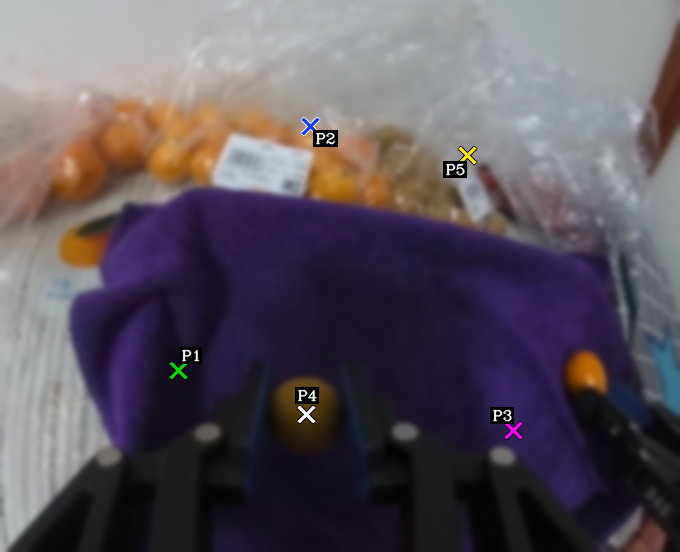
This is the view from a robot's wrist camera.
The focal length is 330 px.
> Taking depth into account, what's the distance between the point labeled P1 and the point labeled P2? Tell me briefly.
Straight line: 17.1 cm.
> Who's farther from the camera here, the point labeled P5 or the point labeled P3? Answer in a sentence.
The more distant is the point labeled P5.
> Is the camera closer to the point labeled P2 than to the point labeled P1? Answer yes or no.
no
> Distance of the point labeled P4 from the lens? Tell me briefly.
Around 9.9 cm.
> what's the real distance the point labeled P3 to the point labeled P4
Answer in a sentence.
They're about 13.1 cm apart.
